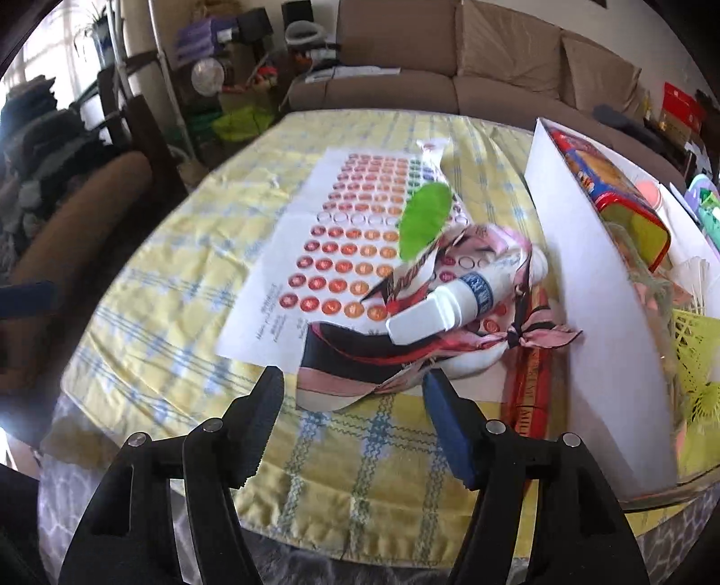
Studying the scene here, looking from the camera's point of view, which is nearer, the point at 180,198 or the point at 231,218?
the point at 231,218

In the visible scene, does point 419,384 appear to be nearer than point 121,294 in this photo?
Yes

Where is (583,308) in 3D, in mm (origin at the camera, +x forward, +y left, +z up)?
(98, -109, -4)

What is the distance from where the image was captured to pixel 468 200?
20.7cm

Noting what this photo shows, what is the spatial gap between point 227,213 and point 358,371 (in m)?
0.19

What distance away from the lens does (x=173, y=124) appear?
800 millimetres

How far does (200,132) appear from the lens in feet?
3.41

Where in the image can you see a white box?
[599,324]

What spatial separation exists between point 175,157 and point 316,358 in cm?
111.1

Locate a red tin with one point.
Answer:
[617,198]

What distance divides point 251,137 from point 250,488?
4.220 feet

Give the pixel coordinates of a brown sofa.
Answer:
[473,59]

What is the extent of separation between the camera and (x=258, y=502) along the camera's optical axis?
91mm

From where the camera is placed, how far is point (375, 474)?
0.10 meters

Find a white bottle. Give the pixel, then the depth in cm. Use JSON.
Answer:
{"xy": [455, 299], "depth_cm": 12.5}

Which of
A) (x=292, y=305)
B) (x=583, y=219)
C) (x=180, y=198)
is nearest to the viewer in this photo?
(x=583, y=219)

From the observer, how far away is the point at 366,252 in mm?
176

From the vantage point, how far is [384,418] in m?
0.11

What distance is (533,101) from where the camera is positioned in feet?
2.14

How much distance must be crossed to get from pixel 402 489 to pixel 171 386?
5.15 inches

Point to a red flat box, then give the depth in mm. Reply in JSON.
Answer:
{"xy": [529, 369], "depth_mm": 105}

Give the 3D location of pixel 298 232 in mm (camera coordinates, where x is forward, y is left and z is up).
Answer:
(195, 40, 49)
